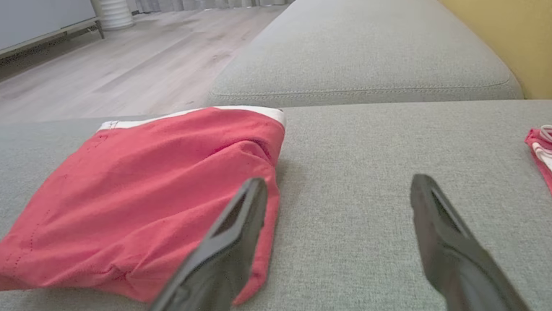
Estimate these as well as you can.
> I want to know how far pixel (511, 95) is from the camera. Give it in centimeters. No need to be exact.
about 52 cm
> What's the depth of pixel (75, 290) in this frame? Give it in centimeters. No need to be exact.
about 22 cm
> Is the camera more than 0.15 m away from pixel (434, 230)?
nope
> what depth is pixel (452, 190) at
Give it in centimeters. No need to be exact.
about 24 cm
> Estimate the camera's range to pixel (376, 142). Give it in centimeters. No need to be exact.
about 32 cm
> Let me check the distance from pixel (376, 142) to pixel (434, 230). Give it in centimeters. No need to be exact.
about 24 cm
